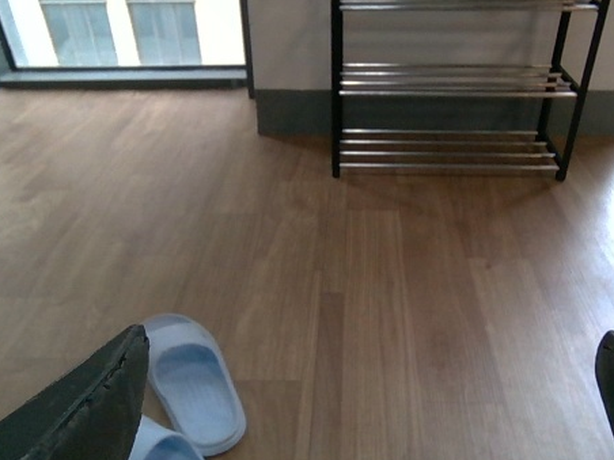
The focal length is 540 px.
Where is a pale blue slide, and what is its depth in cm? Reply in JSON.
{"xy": [188, 373], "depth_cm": 71.9}
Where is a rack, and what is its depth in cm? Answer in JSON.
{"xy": [514, 155], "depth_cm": 131.8}
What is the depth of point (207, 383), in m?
0.708
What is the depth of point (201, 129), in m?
1.539
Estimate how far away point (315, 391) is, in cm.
73.1
